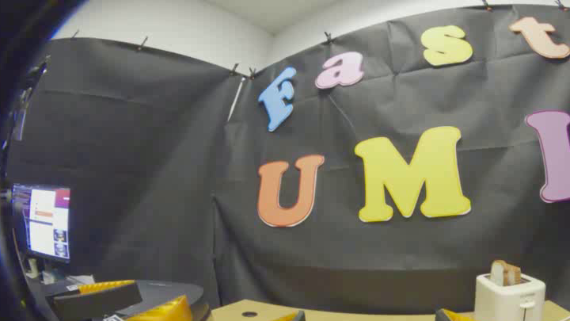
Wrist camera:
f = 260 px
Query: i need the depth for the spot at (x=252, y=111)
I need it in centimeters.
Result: 140.0 cm
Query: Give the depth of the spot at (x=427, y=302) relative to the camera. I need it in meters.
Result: 0.565 m
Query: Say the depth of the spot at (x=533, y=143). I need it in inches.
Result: 19.3 in
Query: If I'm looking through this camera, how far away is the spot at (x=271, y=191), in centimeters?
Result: 108.9 cm
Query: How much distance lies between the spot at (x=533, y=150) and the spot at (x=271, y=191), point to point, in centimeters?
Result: 97.1 cm
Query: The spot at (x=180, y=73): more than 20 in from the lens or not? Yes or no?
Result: yes
